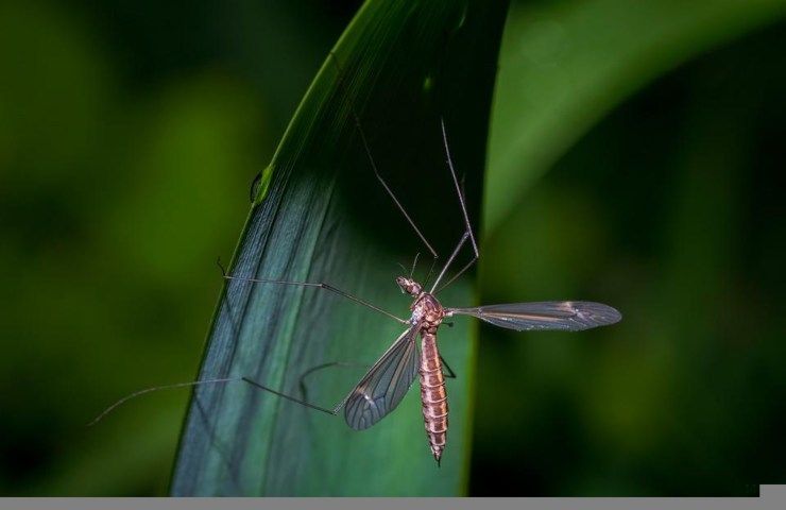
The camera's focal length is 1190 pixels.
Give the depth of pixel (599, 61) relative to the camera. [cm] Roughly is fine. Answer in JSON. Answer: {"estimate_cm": 12}
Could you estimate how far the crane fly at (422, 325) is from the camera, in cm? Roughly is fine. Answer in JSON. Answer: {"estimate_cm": 12}
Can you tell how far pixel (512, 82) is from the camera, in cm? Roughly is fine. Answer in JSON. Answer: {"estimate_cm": 12}
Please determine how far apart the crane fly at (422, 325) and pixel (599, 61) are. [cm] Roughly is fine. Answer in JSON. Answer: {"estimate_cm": 3}
